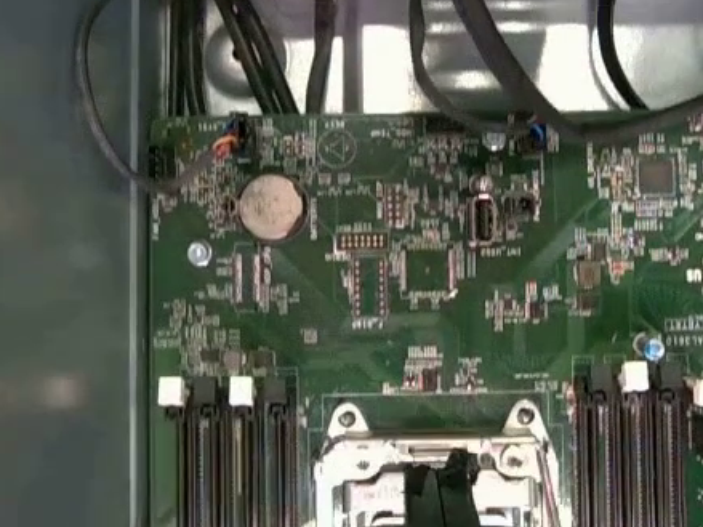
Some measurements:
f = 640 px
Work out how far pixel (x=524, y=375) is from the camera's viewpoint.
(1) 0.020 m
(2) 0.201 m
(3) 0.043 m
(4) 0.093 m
(2) 0.201 m
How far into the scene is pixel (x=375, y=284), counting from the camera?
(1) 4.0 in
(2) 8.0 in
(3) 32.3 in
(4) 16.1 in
(2) 8.0 in
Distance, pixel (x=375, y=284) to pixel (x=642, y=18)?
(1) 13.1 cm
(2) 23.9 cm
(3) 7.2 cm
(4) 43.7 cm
(1) 13.1 cm
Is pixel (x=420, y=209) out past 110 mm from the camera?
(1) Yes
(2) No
(1) Yes
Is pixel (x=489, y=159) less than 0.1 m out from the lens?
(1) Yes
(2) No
(2) No
